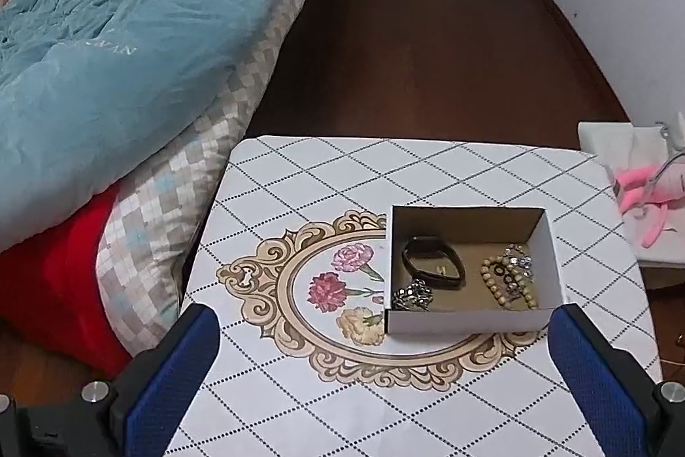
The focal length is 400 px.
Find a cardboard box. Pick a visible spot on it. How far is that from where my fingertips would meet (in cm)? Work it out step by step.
Where the fingertips would meet: pixel (380, 293), depth ≈ 13.1 cm
Cardboard box: pixel (481, 233), depth ≈ 45.1 cm
Forward = object depth - fingertip depth = 45.1 - 13.1 = 32.0 cm
Right of the fingertips ≈ 11.5 cm
Down from the fingertips ≈ 1.7 cm
Straight-line distance = √(forward² + right² + down²) = √(32.0² + 11.5² + 1.7²) = 34.0 cm
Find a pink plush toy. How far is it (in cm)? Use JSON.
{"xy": [670, 183], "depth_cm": 76.8}
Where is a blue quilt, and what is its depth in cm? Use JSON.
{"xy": [114, 47], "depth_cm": 45.5}
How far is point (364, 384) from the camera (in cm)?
36.7
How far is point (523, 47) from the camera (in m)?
1.559
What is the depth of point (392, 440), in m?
0.331
